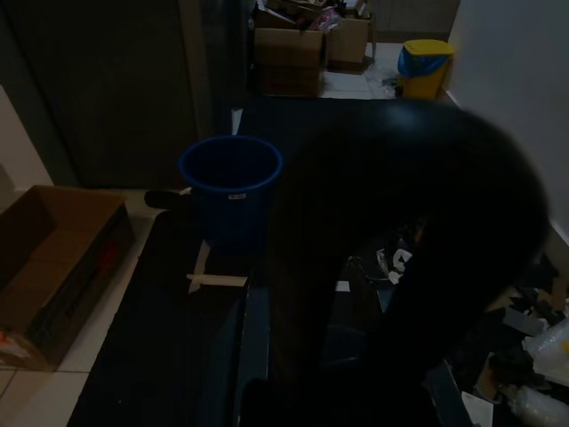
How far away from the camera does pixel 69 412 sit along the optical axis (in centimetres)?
68.3

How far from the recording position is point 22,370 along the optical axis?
74.0 centimetres

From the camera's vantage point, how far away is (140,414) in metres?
0.677

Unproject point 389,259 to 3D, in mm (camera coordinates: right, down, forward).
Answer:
(255, 118, 917)

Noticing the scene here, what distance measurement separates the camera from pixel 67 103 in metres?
0.968

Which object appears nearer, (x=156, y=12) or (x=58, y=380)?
(x=58, y=380)

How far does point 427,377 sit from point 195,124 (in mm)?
1022

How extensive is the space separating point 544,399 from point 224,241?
73.2 cm

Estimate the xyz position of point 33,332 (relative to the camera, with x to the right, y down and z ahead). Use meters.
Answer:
(-0.475, 0.222, 0.670)

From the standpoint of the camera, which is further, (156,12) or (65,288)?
(156,12)

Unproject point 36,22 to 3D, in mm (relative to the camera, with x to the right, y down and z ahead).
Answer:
(-585, -441, 839)

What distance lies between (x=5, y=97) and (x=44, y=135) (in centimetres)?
14.2

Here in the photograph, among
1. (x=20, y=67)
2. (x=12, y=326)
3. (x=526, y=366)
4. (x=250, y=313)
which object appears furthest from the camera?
(x=20, y=67)

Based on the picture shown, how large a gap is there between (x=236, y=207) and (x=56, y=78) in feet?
1.915

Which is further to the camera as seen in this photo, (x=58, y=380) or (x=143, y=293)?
(x=143, y=293)

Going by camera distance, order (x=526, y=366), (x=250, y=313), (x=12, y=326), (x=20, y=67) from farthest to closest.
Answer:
1. (x=20, y=67)
2. (x=12, y=326)
3. (x=526, y=366)
4. (x=250, y=313)

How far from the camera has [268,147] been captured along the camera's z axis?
0.931 meters

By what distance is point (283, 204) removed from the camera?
41 millimetres

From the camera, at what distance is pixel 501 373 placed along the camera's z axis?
2.319ft

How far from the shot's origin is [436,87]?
1.710 meters

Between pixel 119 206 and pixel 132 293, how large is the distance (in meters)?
0.214

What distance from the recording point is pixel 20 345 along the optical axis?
67.4 centimetres

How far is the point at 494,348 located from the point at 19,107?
1.251m
